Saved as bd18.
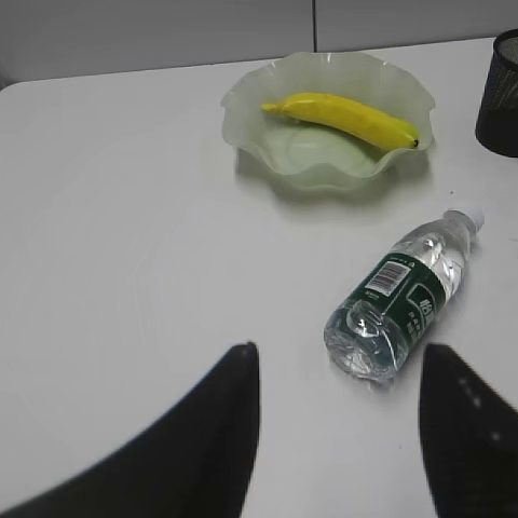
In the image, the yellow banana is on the right.
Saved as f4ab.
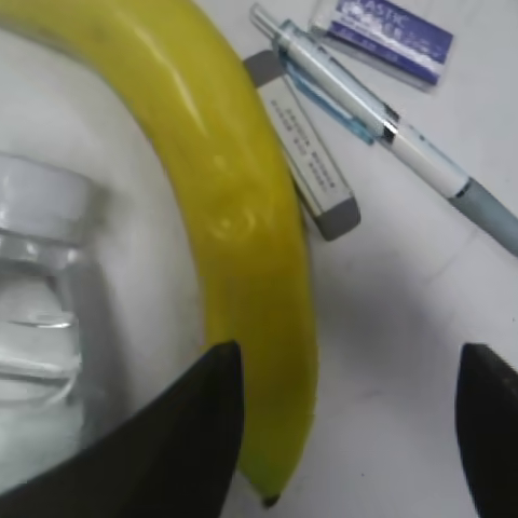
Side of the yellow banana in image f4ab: left.
